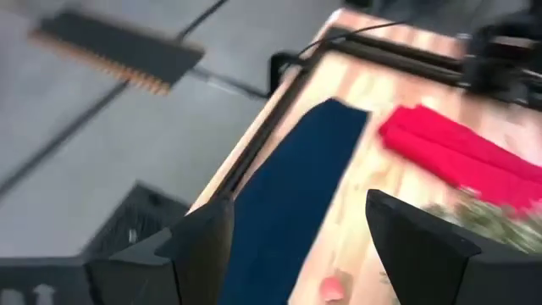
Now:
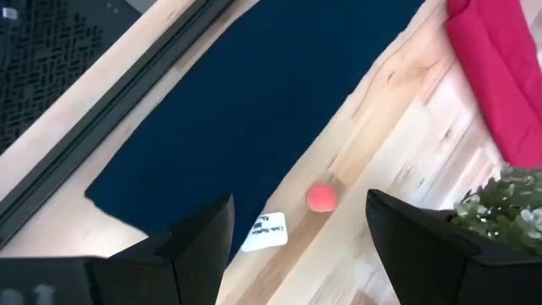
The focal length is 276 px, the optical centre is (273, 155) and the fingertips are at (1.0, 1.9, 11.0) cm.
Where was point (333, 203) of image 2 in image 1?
[344, 292]
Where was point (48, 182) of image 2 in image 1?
out of view
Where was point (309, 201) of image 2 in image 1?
[322, 293]
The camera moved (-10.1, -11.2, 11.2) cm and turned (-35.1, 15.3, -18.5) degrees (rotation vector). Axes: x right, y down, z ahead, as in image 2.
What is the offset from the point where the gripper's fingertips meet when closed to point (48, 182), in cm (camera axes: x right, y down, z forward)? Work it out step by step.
Same point in image 1: out of view, so can't triangulate
Estimated depth: about 21.4 cm
Right of the camera: about -17.8 cm
Down from the camera: about 2.1 cm
From the fingertips = (right, down, depth) - fingertips = (-17.8, 2.1, 21.4) - (1.0, 1.9, 11.0) = (-18.8, 0.2, 10.4) cm
Between the fingers? no
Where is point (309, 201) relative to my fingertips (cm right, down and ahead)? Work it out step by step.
Same point in image 1: (322, 293)
Lens distortion: small
With the camera's turn undone = (322, 293) rotated by (35.1, -15.3, 18.5) degrees = (230, 111)
Disparity in y = 111 - 201 = -90 px
Pixels from centre = 111 - 155 = -44 px
Depth = (focal length * move down - pixels from centre * move ahead) / disparity = (276 * (-11.2) - (-44) * 11.2) / (-90) = (-3091.2 - (-492.8)) / (-90) = -2598.4 / (-90) = 28.9 cm
Right of the camera = (x - centre x) * depth / focal length = (309 - 273) * 28.9 / 276 = 3.8 cm
Down from the camera = (y - centre y) * depth / focal length = (201 - 155) * 28.9 / 276 = 4.8 cm
From the fingertips = (right, down, depth) - fingertips = (3.8, 4.8, 28.9) - (1.0, 1.9, 11.0) = (2.8, 2.9, 17.9) cm
Between the fingers? no
